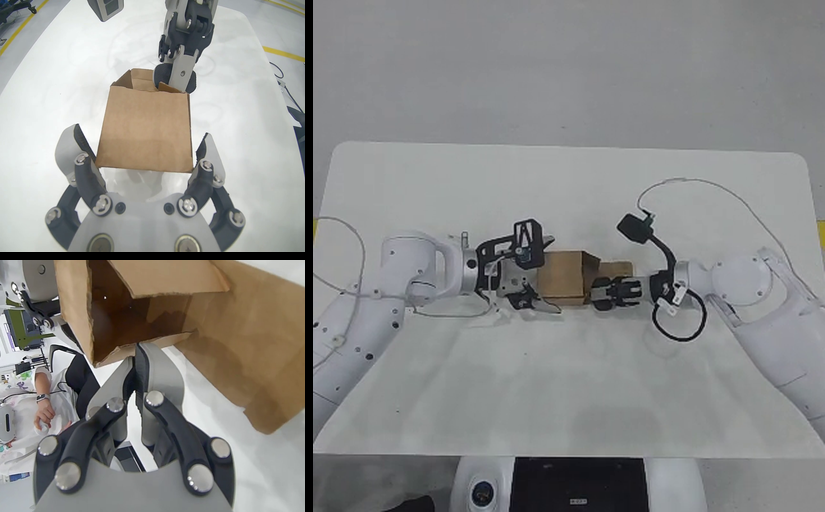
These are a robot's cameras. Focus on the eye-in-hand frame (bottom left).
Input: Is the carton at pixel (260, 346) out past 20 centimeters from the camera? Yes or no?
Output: No.
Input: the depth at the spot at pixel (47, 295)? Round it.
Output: 15 centimeters.
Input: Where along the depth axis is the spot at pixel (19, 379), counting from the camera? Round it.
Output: 86 centimeters.
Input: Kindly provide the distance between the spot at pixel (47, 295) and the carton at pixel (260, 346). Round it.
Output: 19 centimeters.
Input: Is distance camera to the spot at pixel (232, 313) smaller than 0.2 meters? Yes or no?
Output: Yes.
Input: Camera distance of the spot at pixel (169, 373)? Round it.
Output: 10 centimeters.
